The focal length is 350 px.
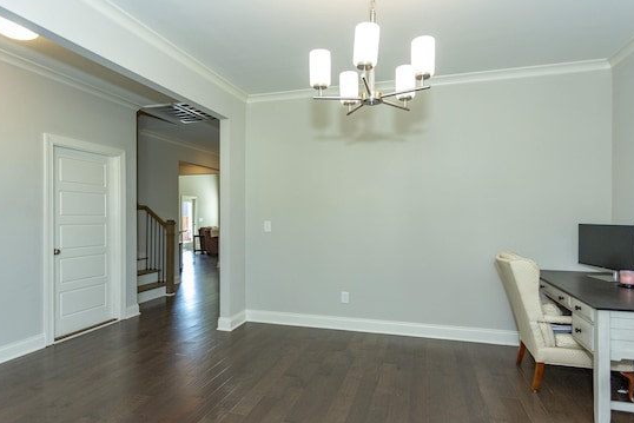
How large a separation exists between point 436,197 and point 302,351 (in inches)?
84.1

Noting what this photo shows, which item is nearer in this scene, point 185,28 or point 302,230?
point 185,28

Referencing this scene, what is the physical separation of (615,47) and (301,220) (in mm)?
3439

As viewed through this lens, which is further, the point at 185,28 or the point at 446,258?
the point at 446,258

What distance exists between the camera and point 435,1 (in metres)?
2.46

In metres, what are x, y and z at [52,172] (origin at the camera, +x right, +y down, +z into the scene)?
(-2.72, -0.39, 3.73)

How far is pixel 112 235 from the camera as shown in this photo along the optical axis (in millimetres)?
4488

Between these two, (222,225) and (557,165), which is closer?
(557,165)

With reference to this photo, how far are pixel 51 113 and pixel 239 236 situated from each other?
7.49 ft

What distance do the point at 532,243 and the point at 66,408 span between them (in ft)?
13.8

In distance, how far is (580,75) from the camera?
3.41 m

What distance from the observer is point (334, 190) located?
13.6 feet

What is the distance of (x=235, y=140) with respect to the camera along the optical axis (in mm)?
4251

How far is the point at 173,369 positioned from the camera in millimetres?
3063

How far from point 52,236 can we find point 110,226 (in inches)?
30.9

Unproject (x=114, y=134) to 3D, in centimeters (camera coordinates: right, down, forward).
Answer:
(-251, -95, 450)

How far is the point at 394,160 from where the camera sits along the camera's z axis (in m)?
3.91

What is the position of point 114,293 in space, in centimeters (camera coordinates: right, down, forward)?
(-255, 105, 450)

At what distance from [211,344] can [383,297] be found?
1921 millimetres

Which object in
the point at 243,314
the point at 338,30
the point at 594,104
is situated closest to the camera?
the point at 338,30

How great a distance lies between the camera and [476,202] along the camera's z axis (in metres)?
3.67

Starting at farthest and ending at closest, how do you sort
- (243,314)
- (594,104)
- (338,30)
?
(243,314)
(594,104)
(338,30)

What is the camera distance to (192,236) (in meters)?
13.0
